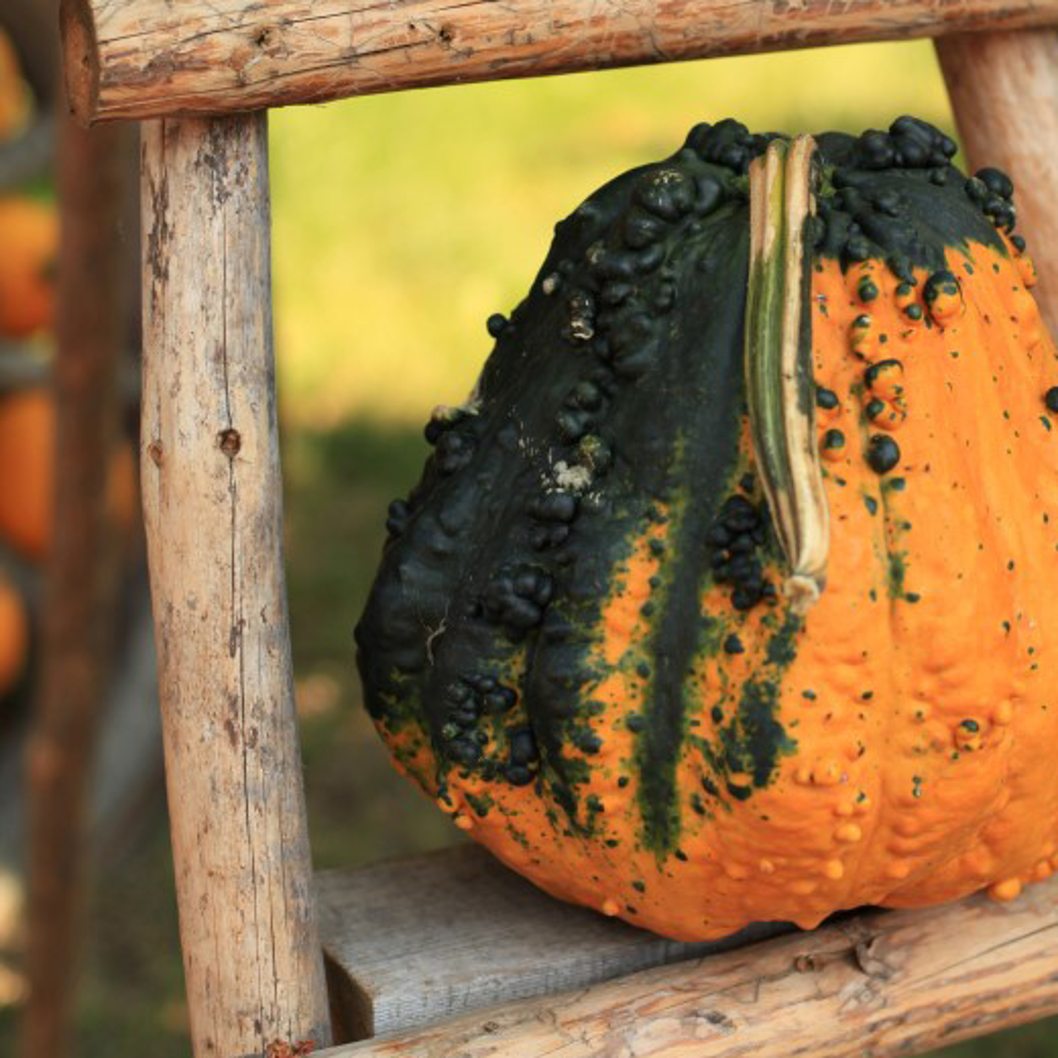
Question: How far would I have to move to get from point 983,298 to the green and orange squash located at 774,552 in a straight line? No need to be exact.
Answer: It comes to 114 millimetres.

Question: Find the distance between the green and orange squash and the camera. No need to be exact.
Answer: The camera is 952 millimetres from the green and orange squash.

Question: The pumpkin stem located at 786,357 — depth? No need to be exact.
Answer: Looks like 943 millimetres.

